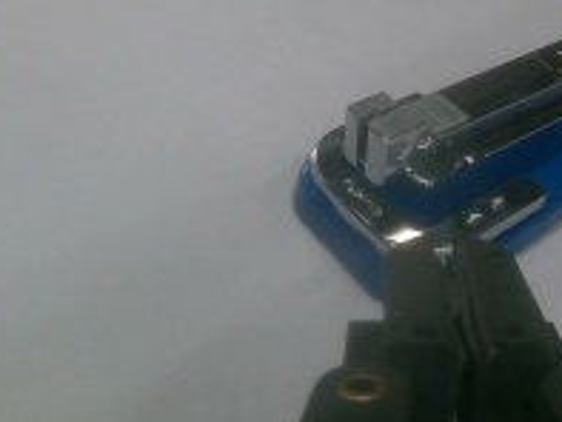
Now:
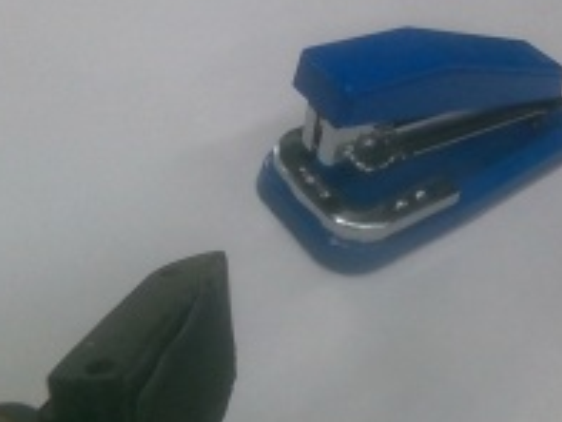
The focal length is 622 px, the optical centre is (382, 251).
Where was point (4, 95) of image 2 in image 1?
[5, 114]
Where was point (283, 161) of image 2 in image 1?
[323, 169]
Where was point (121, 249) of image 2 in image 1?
[139, 296]
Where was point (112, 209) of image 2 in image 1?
[128, 245]
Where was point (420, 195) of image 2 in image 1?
[497, 203]
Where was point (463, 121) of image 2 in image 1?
[543, 104]
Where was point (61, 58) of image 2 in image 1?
[67, 64]
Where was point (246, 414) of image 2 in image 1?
out of view
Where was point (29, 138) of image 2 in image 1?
[33, 164]
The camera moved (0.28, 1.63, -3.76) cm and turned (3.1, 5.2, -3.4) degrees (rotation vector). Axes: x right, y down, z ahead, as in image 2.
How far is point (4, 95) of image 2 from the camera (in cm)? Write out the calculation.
Same point in image 1: (5, 114)
Lens distortion: small
Corrected for the turn = (5, 114) rotated by (-3.1, -5.2, 3.4) degrees = (-63, 117)
Shift in x = -63 - 4 = -67 px
Pixels from centre = -63 - 382 = -445 px
Depth = (focal length × move right - pixels from centre × move ahead) / shift = (622 × 0.28 - (-445) × (-3.76)) / (-67) = (174.16 - 1673.2) / (-67) = -1499.04 / (-67) = 22.4 cm
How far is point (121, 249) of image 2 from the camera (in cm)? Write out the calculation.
Same point in image 1: (139, 296)
Lens distortion: small
Corrected for the turn = (139, 296) rotated by (-3.1, -5.2, 3.4) degrees = (67, 316)
Shift in y = 316 - 249 = 67 px
Pixels from centre = 316 - 251 = 65 px
Depth = (focal length × move down - pixels from centre × move ahead) / shift = (622 × 1.63 - 65 × (-3.76)) / 67 = (1013.86 - (-244.4)) / 67 = 1258.26 / 67 = 18.8 cm
